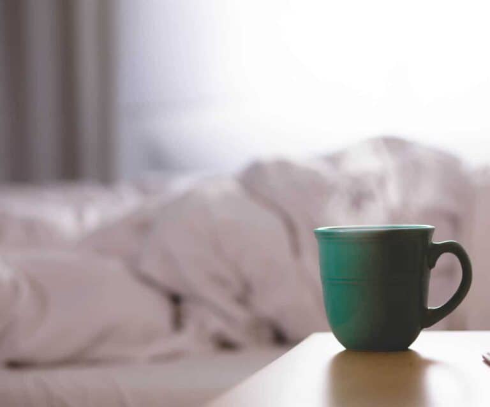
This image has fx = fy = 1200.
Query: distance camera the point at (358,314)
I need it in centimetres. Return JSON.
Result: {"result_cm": 93.2}
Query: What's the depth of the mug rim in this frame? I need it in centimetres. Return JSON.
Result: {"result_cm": 92.7}
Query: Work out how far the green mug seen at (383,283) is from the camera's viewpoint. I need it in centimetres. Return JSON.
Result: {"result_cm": 92.4}
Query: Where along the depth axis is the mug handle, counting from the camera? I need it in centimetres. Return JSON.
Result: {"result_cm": 95.5}
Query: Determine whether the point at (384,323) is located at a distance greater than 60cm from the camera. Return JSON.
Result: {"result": true}
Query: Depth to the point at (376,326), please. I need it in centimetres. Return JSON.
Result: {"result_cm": 92.8}
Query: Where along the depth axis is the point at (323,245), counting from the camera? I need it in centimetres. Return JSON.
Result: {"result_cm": 95.0}
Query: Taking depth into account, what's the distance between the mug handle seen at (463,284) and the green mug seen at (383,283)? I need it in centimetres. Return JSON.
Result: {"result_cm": 7.4}
